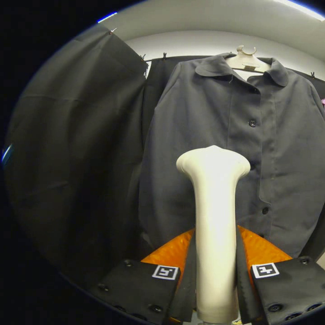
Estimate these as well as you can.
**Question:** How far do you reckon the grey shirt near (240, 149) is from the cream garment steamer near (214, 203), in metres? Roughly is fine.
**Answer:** 0.20

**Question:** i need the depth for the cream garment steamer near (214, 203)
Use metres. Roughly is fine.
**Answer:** 0.11

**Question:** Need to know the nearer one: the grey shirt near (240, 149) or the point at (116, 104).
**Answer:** grey shirt near (240, 149)

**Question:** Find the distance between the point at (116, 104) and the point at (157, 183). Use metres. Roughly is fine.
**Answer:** 0.81

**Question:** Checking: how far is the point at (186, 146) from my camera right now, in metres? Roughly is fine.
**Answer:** 0.29

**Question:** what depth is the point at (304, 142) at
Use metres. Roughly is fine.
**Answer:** 0.21

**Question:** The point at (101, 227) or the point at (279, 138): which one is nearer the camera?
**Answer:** point at (279, 138)

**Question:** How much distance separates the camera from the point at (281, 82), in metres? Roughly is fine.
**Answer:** 0.23

